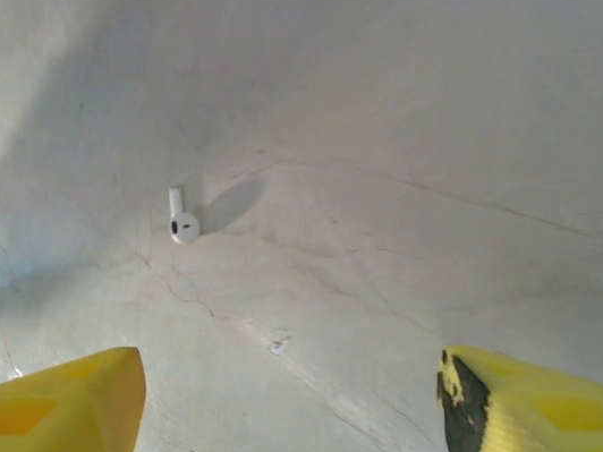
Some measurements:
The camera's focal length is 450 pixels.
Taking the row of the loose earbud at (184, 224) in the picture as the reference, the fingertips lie below it.
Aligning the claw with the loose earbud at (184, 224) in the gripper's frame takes 5.0 cm left and 3.4 cm down.
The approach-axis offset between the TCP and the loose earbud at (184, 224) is 12.2 cm.
